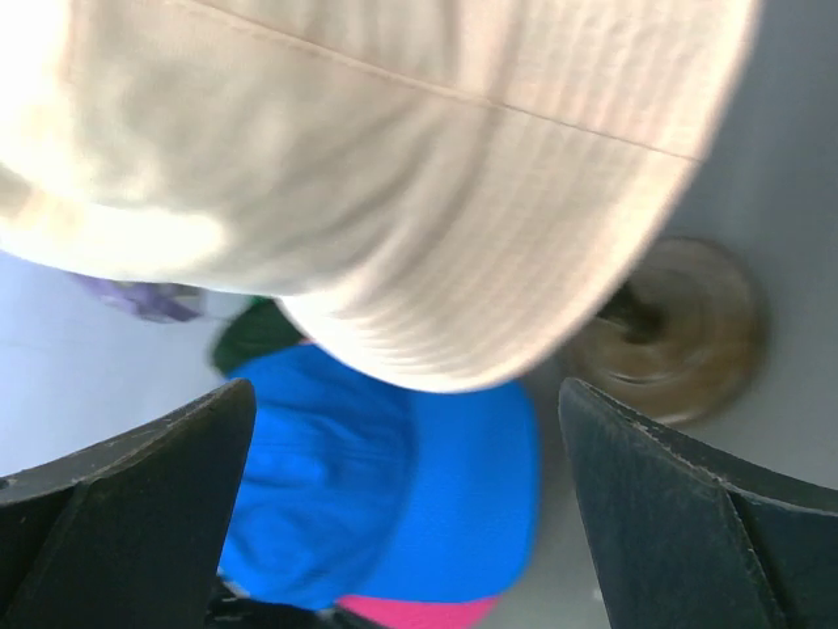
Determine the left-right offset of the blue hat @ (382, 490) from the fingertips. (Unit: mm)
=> left: 19 millimeters
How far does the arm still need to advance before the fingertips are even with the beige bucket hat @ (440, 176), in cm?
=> 2.4 centimeters
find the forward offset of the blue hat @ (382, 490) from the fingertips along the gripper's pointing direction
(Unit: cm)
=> 4.5 centimeters
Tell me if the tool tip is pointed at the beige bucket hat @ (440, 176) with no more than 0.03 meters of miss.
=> nope
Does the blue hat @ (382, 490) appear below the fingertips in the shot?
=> yep
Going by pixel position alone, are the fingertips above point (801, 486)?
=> yep
